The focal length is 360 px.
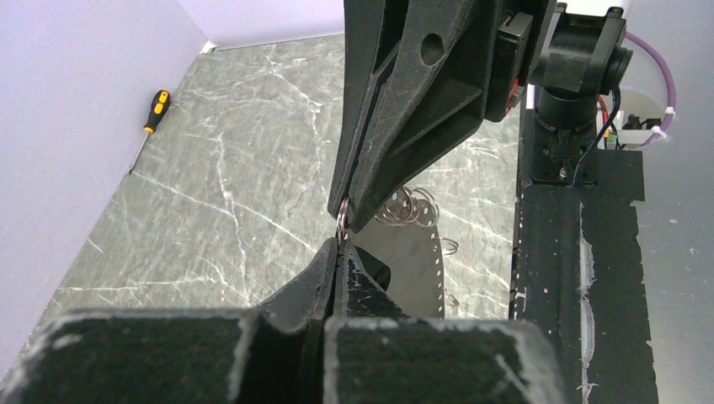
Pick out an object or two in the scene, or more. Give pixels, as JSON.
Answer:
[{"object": "keyring", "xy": [341, 224]}]

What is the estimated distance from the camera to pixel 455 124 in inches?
6.58

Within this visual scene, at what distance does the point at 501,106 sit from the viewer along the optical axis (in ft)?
0.525

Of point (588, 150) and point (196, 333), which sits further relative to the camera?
point (588, 150)

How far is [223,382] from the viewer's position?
0.030 metres

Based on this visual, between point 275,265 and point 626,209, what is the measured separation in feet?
1.387

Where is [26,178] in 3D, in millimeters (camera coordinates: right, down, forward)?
(-519, -42, 566)

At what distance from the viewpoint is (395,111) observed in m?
0.129

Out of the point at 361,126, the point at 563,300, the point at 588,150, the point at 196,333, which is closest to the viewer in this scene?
the point at 196,333

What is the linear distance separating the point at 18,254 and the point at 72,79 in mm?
301

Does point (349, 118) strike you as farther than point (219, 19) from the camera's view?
No

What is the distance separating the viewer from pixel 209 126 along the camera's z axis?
0.697 metres

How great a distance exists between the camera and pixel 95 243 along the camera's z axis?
63.5cm

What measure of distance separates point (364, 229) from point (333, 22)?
27.57 inches

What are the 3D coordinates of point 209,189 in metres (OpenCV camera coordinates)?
(-0.248, -0.025, 0.611)

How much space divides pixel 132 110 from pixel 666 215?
2.837 ft

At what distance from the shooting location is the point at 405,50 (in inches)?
4.69

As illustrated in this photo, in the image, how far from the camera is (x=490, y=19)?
0.120 meters
